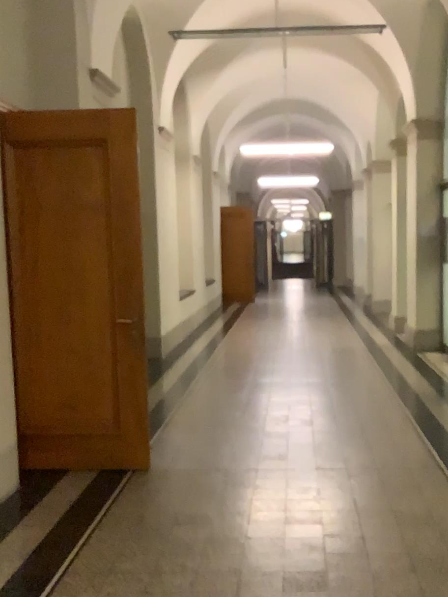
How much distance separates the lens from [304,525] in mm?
4084

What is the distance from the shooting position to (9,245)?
16.1ft

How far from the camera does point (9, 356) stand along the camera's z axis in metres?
4.91

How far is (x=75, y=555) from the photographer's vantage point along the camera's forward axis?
384cm

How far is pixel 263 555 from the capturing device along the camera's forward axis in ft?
12.2

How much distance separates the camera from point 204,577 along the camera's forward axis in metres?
3.51
